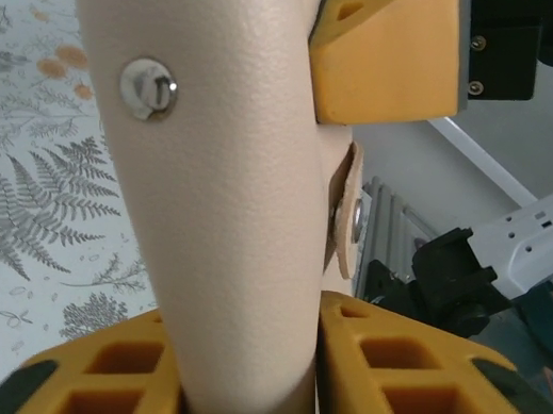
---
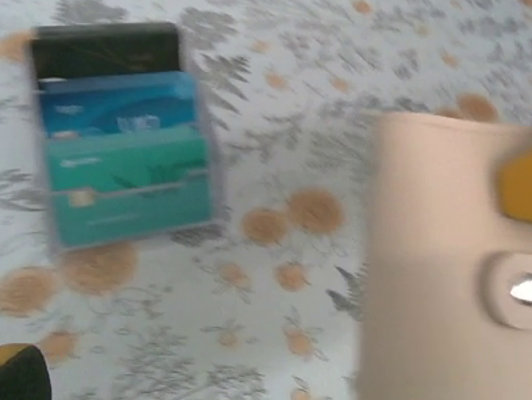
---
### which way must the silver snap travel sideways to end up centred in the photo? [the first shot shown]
right

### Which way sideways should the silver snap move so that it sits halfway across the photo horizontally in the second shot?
left

